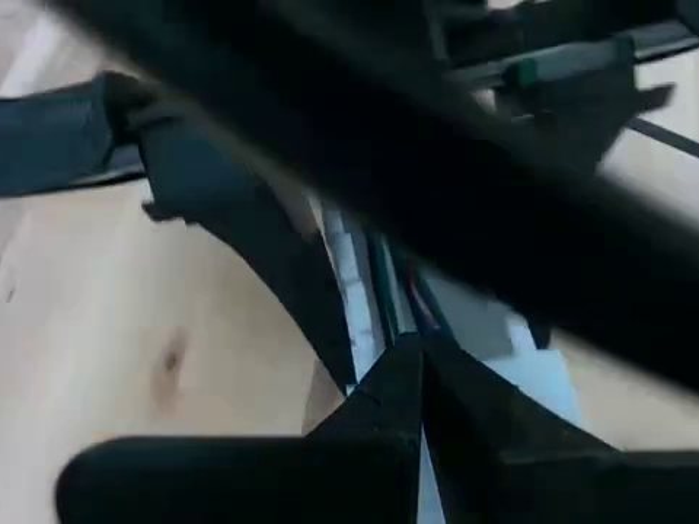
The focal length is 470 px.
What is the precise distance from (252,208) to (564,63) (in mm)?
78

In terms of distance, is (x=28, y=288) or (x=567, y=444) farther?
(x=28, y=288)

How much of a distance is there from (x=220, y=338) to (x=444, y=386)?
9.0 cm

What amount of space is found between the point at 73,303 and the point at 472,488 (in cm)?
14.5

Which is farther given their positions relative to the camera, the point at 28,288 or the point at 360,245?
the point at 28,288

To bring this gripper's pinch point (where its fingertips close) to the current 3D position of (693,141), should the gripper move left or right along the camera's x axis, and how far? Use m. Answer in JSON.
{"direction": "right", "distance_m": 0.098}

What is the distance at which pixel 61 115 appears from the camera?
9.5 cm

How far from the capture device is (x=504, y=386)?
7.6 cm

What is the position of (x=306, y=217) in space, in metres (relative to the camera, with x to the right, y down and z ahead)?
(-0.010, -0.010, 0.110)

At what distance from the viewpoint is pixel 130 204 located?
171 mm

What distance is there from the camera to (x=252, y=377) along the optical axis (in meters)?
0.144

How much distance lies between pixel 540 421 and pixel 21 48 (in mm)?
243

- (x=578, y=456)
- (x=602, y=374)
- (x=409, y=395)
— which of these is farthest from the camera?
(x=602, y=374)

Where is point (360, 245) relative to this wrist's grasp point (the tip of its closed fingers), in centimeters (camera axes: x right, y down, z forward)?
(-1.4, -2.3, 0.9)

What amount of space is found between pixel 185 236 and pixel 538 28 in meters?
0.123

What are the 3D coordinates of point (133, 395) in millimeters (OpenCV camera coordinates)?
(-66, 41, 148)

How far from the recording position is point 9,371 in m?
0.156

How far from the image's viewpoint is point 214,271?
15.8 cm

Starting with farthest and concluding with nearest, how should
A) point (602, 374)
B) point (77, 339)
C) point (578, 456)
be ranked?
point (77, 339) → point (602, 374) → point (578, 456)

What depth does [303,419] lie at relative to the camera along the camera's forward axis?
0.138 meters

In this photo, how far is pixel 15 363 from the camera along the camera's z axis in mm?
156

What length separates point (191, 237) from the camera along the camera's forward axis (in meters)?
0.163

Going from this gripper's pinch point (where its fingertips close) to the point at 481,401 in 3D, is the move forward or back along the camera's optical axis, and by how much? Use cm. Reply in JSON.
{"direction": "back", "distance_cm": 3.8}

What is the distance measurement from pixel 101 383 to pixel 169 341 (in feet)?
0.079

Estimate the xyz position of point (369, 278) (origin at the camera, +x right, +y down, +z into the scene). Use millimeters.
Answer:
(5, 4, 117)

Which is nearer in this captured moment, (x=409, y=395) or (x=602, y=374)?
(x=409, y=395)

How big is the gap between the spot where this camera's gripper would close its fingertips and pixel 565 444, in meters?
0.052
